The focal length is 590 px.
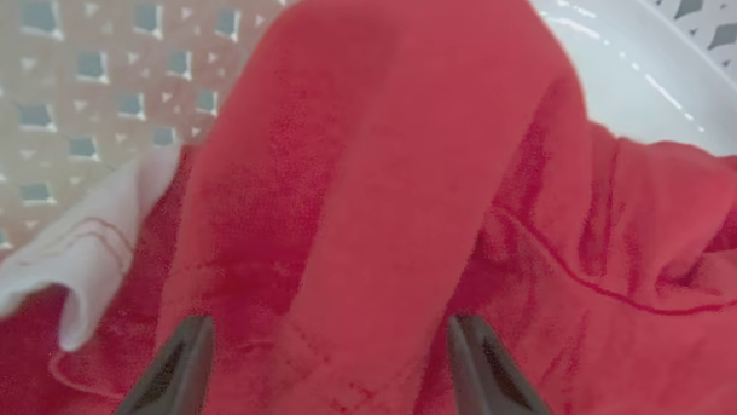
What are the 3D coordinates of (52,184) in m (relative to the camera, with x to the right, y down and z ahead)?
(-0.072, -0.006, 0.131)

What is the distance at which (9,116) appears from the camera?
0.11 meters

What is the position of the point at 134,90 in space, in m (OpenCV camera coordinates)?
(-0.052, -0.026, 0.134)

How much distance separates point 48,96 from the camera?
11.5cm

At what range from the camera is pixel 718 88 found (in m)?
0.18

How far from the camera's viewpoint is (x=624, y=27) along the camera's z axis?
192 mm

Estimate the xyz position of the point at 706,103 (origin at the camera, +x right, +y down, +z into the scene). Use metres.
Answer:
(0.102, -0.031, 0.189)

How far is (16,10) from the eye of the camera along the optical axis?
98 millimetres

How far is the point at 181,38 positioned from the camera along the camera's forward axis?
0.13m

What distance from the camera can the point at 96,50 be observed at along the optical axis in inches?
4.59

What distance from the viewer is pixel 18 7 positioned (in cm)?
9.8

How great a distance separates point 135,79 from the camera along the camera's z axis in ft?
0.43
